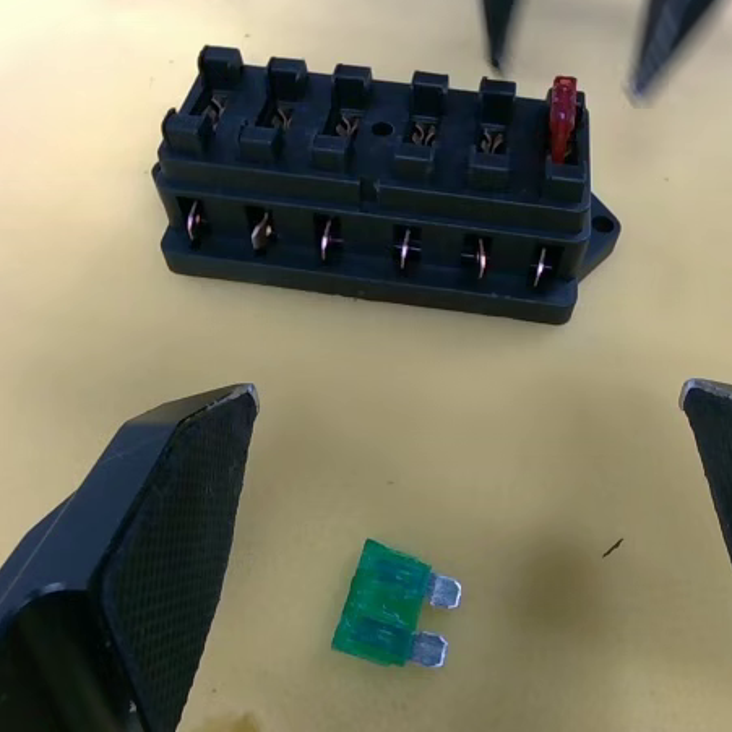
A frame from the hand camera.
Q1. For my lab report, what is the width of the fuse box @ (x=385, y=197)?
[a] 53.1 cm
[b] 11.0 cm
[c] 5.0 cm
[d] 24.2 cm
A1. c

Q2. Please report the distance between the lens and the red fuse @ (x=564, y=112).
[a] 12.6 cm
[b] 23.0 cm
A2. a

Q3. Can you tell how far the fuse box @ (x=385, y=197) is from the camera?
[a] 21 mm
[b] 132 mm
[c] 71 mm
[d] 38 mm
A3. b

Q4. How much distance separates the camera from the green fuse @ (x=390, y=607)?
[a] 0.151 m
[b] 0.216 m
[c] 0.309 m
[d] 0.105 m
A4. d

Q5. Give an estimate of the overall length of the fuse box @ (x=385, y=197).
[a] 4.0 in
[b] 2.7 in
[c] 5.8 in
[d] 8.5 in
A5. a

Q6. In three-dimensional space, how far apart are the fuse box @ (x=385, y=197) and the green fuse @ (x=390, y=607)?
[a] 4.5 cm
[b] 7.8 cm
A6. b

